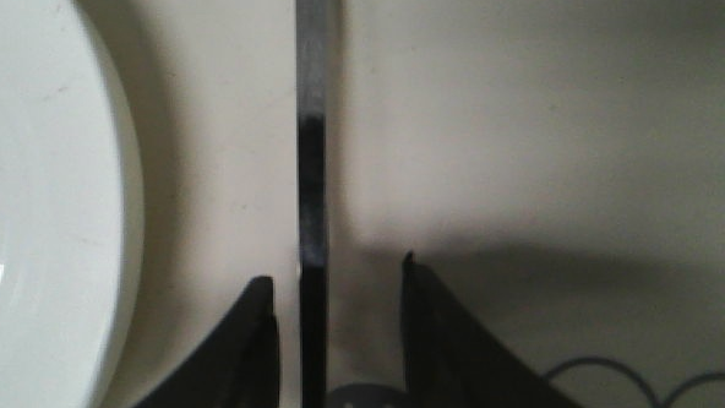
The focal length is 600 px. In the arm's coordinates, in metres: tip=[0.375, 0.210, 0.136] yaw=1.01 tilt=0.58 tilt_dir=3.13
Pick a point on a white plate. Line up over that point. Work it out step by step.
White plate: pixel (43, 199)
Where the gripper would land: (368, 306)
Gap right in the image ≈ -0.085 m
Gap up in the image ≈ 0.027 m
Image right, in the arm's axes = (cos(yaw), sin(yaw)) = (cos(1.01), sin(1.01)) = (0.532, 0.847)
Image up, in the arm's axes = (-sin(yaw), cos(yaw)) = (-0.847, 0.532)
Move = gap right × image right + gap up × image up = -0.085 × (0.532, 0.847) + 0.027 × (-0.847, 0.532) = (-0.068, -0.058) m
Goal = tip + move = (0.375, 0.210) + (-0.068, -0.058) = (0.307, 0.152) m
Length of the move = √((-0.068)² + (-0.058)²) = 0.089 m
Lined up before the move (within 0.02 m)? 0.089 ≥ 0.02, so no
